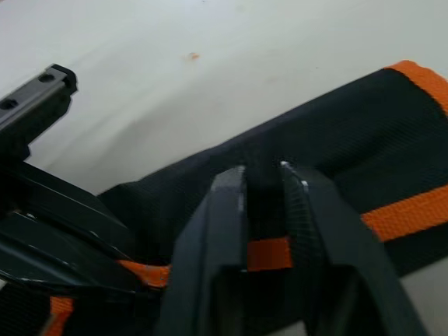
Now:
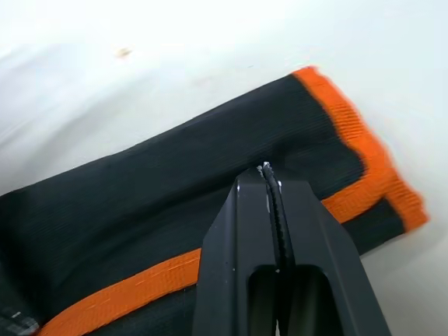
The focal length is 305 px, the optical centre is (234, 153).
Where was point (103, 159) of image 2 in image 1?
[199, 159]
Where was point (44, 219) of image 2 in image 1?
[151, 213]
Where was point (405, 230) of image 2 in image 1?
out of view
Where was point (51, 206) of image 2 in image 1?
[156, 201]
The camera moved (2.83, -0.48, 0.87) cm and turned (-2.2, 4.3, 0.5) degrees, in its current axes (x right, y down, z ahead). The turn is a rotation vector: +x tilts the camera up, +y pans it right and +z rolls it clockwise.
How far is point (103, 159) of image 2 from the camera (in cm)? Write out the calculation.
Same point in image 1: (199, 159)
Lens distortion: small
With the camera's turn undone = (199, 159) rotated by (2.2, -4.3, -0.5) degrees = (176, 148)
Parallax in x = 176 − 103 = 73 px
Pixels from centre = 176 − 234 = -58 px
Depth = (focal length × move right − pixels from centre × move ahead) / parallax = (305 × 2.83 − (-58) × 0.87) / 73 = (863.15 − (-50.46)) / 73 = 913.61 / 73 = 12.5 cm
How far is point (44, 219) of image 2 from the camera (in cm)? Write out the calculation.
Same point in image 1: (151, 213)
Lens distortion: small
With the camera's turn undone = (151, 213) rotated by (2.2, -4.3, -0.5) degrees = (127, 203)
Parallax in x = 127 − 44 = 83 px
Pixels from centre = 127 − 234 = -107 px
Depth = (focal length × move right − pixels from centre × move ahead) / parallax = (305 × 2.83 − (-107) × 0.87) / 83 = (863.15 − (-93.09)) / 83 = 956.24 / 83 = 11.5 cm
